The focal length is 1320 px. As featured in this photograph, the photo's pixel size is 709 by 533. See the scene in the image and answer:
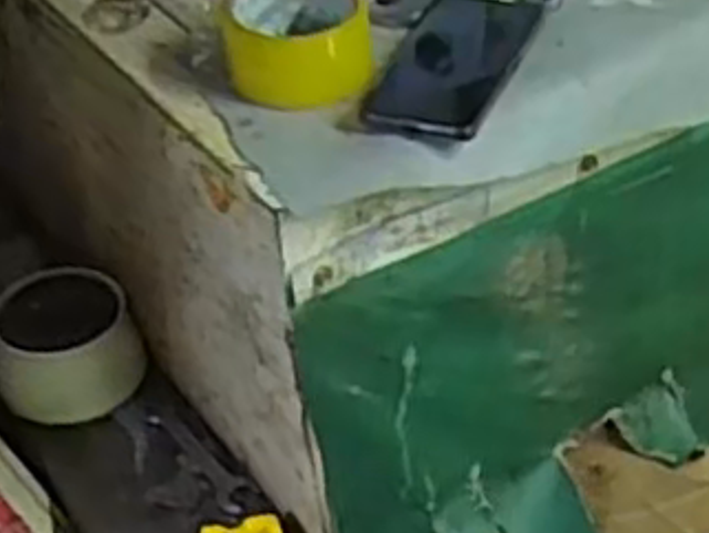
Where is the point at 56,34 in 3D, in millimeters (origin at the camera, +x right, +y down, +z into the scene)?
(-213, -166, 978)

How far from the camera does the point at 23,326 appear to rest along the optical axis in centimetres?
111.5

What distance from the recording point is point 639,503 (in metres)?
0.992

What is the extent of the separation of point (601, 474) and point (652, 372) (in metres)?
0.093

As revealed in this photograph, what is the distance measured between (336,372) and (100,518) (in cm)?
29.7

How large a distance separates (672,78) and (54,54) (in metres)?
0.459

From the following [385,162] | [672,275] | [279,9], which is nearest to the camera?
[385,162]

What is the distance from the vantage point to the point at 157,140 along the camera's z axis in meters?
0.884

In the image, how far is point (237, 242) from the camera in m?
0.835

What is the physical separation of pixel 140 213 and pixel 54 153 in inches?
6.37

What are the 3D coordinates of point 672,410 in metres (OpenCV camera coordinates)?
(0.259, 0.117, 1.056)

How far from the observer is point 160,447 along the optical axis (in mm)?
1098

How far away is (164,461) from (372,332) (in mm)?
309

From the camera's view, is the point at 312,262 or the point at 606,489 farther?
the point at 606,489

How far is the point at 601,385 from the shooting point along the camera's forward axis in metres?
1.010

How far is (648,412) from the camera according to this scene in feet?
3.428

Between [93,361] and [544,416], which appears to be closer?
[544,416]

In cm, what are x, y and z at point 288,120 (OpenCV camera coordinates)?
(-4.1, -9.1, 83.8)

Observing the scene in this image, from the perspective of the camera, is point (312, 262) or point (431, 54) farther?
point (431, 54)

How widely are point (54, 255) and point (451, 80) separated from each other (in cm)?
44.9

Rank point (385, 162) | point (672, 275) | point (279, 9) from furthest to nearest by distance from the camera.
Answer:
point (672, 275) > point (279, 9) > point (385, 162)

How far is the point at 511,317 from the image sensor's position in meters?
0.912

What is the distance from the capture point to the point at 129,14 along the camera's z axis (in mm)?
951
